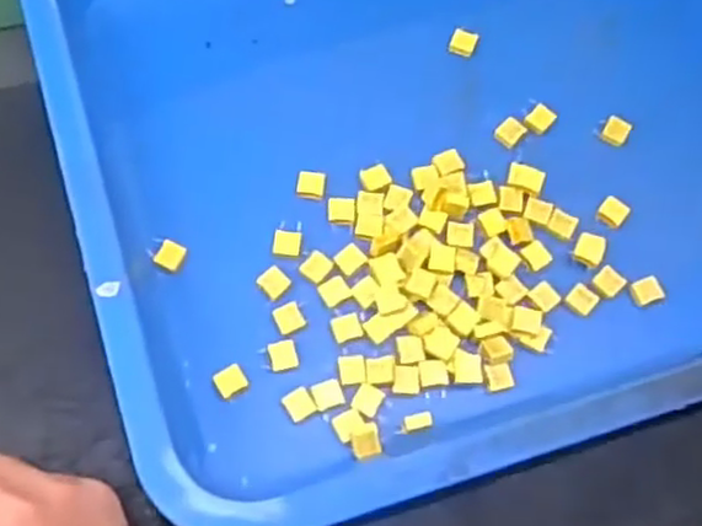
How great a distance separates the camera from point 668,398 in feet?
1.228

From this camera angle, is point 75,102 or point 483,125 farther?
point 483,125

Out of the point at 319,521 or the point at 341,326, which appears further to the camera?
the point at 341,326

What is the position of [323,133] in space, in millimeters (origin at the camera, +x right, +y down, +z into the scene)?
(-14, -68, 445)

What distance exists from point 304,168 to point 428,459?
0.160 m

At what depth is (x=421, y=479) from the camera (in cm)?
35.9

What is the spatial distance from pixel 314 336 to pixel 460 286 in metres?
0.076

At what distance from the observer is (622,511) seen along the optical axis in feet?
1.296

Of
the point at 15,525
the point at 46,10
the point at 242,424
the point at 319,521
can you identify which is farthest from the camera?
the point at 46,10

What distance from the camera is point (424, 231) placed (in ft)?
1.388

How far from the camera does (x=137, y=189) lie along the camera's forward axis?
42.1 cm

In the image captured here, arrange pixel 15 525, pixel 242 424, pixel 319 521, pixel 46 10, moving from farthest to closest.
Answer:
pixel 46 10 > pixel 242 424 > pixel 319 521 > pixel 15 525

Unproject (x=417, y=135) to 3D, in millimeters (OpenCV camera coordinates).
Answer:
(35, -67, 447)

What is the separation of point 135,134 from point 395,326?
0.538 feet

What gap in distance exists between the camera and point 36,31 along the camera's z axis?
1.385 ft

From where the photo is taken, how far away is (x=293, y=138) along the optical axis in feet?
1.453

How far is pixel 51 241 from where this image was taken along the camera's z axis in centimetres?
41.9

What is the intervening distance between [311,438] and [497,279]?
0.119 meters

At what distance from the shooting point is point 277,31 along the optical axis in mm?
474

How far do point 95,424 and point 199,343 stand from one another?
0.196ft

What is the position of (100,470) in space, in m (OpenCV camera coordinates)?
(-0.112, 0.092, 0.375)

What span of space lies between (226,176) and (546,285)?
16.8cm

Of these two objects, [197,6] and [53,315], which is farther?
[197,6]
